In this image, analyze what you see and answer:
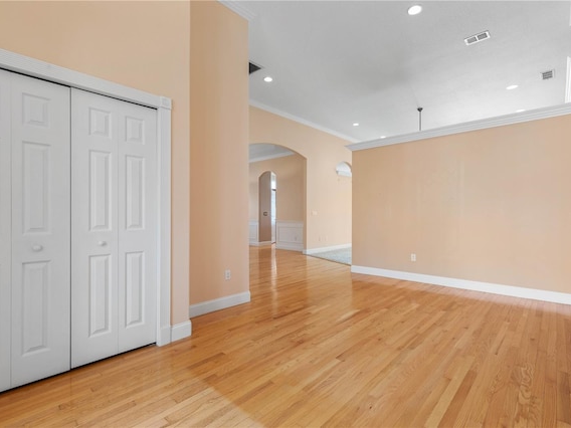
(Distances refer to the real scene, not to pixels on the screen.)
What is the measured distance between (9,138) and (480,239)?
17.4 feet

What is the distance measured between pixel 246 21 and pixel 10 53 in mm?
2710

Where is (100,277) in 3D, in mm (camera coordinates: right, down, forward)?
(-1431, 494, 2198)

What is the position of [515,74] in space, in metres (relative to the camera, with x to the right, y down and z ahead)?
(3.79, -2.29, 4.64)

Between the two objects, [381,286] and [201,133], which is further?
[381,286]

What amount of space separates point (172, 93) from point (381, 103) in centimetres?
489

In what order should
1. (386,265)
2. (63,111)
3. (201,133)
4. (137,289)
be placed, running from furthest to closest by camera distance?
(386,265) > (201,133) > (137,289) > (63,111)

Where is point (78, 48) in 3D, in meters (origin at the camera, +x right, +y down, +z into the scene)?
(-1.50, -1.20, 2.07)

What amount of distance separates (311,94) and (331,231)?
421 centimetres

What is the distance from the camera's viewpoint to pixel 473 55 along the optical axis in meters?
4.16

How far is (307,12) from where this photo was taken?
3.44 m

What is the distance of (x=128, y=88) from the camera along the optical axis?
2286 mm

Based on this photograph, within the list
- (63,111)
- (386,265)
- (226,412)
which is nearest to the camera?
(226,412)

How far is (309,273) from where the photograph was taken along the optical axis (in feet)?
17.7

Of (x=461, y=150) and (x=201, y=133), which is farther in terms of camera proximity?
(x=461, y=150)

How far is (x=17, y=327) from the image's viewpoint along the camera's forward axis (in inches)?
72.7

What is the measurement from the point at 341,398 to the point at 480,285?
354cm

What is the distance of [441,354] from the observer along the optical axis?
233cm

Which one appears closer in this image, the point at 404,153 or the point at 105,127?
the point at 105,127

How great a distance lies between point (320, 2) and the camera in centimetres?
328

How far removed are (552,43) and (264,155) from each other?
7.26 metres

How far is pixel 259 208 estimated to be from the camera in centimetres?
1050

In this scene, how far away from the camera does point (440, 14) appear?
133 inches
